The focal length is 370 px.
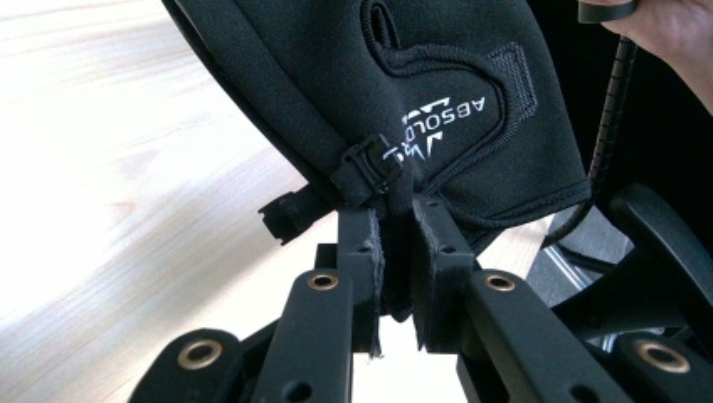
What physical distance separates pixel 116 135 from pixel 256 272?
117mm

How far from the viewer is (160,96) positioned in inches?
9.38

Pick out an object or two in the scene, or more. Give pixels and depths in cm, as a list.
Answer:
- glove (436, 108): 11.8 cm
- small black clip (367, 170): 9.6 cm

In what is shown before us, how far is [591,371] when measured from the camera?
51 mm

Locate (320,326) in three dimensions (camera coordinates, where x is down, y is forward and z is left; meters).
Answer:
(0.021, 0.060, 0.006)

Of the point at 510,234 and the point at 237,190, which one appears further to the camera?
the point at 510,234

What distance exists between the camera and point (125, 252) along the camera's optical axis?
19.3 centimetres

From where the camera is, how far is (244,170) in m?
0.24

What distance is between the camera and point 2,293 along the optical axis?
165 millimetres

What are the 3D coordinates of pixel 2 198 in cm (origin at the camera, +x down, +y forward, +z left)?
(-0.1, 17.9, 17.5)

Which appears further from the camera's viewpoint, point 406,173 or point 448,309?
point 406,173

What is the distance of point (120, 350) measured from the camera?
17.6 cm

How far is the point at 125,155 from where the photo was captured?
0.700ft

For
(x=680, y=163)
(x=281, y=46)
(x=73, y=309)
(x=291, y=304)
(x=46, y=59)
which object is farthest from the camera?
(x=680, y=163)

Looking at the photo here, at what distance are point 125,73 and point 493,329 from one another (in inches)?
10.47

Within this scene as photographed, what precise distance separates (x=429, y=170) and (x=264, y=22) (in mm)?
66

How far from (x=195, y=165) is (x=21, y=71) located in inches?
4.14

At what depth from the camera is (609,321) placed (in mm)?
460
